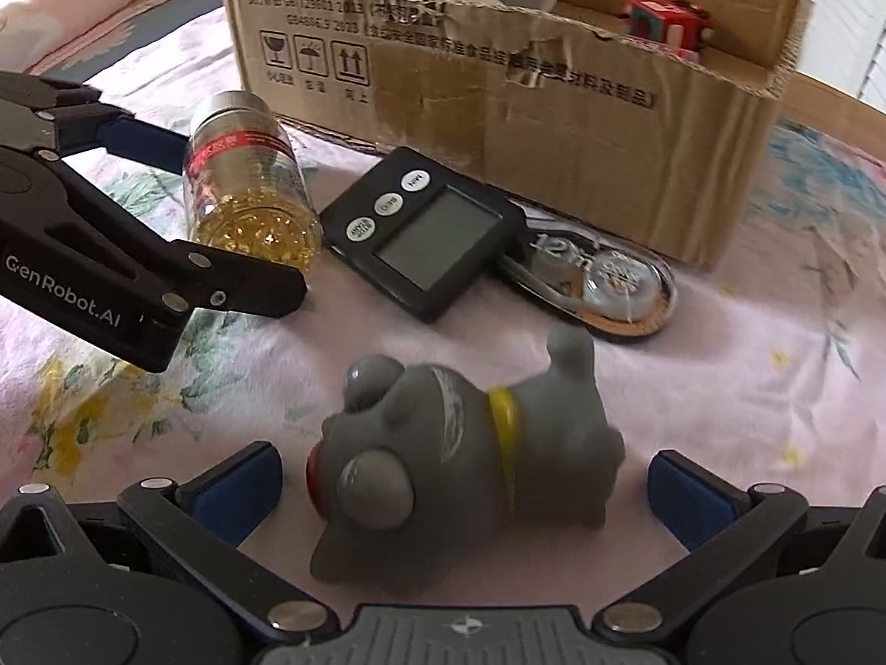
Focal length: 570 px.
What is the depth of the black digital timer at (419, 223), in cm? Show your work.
Actual size: about 5.0 cm
Endpoints: (369, 281), (462, 175)
Apparent size = sqrt((462 - 369)^2 + (281 - 175)^2) = 141 px
Depth = focal length * actual size / apparent size = 570 * 5.0 / 141 = 20.2 cm
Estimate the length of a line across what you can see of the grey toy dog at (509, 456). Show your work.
Actual size: about 7.2 cm
Endpoints: (308, 487), (622, 440)
Apparent size = sqrt((622 - 308)^2 + (487 - 440)^2) = 317 px
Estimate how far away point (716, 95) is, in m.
0.146
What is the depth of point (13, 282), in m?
0.100
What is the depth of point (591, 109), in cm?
17.3
